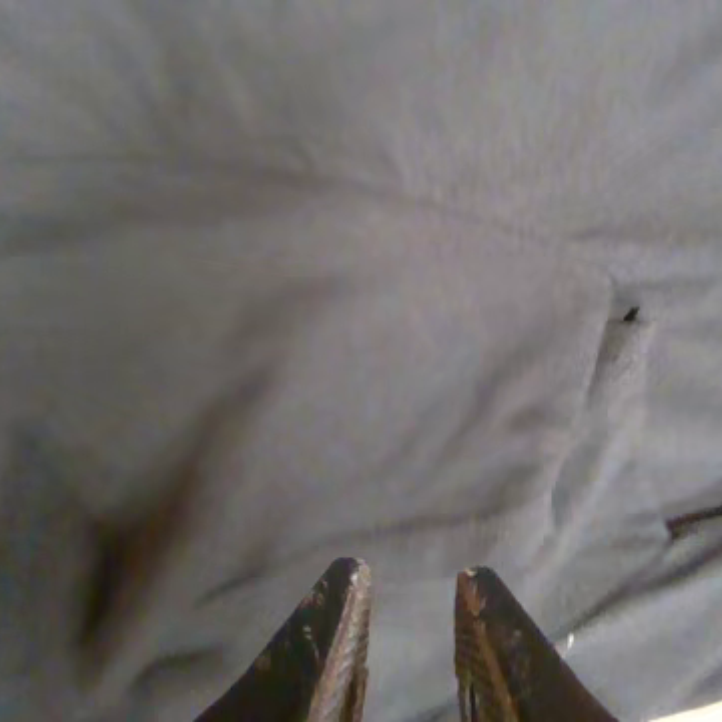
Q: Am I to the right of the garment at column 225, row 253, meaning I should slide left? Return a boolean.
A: true
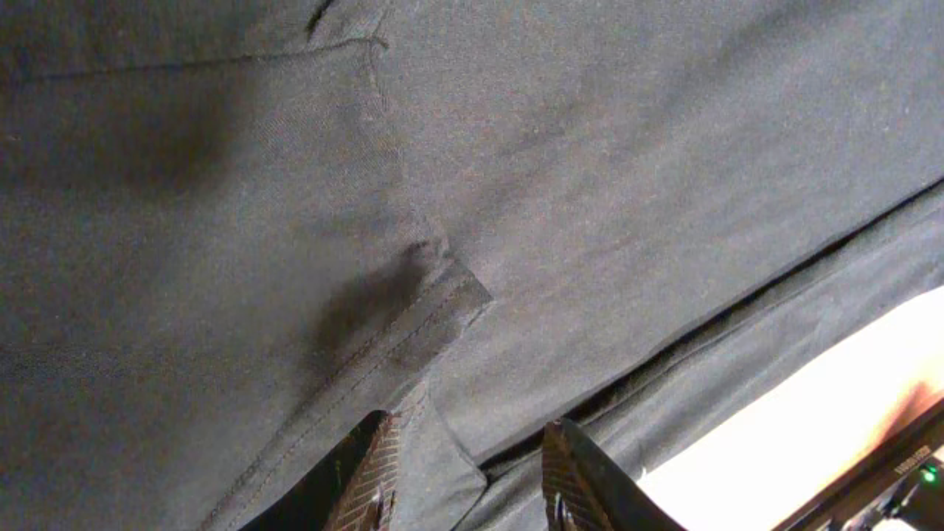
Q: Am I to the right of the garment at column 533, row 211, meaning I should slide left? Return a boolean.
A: false
